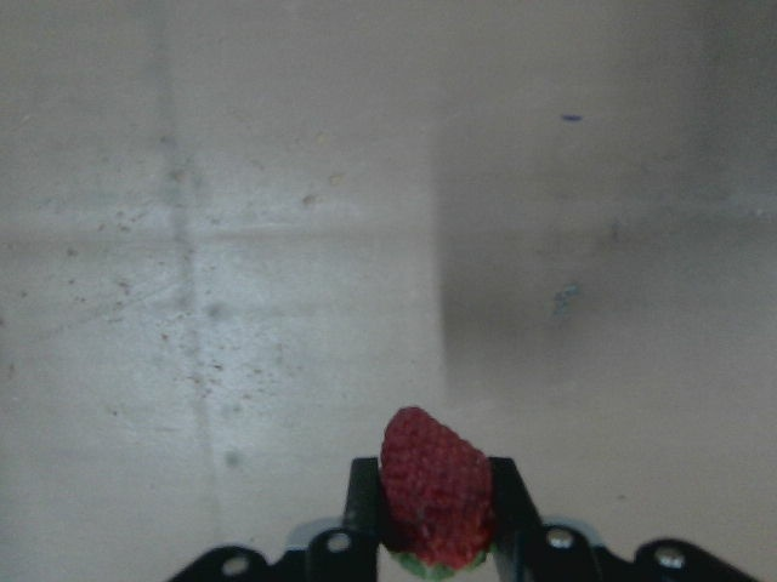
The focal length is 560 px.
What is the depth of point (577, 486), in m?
0.212
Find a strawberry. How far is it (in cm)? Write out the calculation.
Location: (435, 475)
Endpoints: (385, 495), (490, 489)
Apparent size = √((490 - 385)² + (495 - 489)²) = 105 px
True size ≈ 2.5 cm
Distance from the camera = focal length × true size / apparent size = 560 × 2.5 / 105 = 13.3 cm
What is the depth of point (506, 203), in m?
0.189
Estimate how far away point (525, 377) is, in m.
0.203
